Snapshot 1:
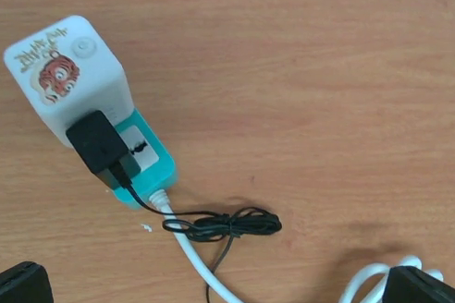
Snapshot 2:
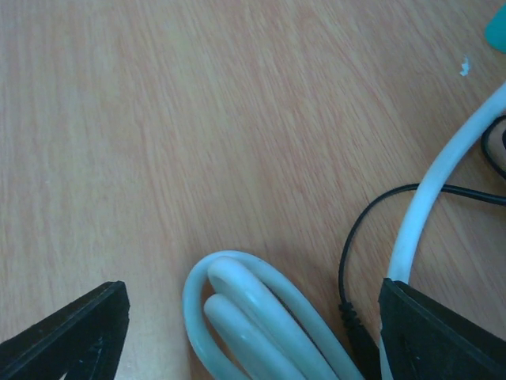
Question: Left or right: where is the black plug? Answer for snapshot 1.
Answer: left

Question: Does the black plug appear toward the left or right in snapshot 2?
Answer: right

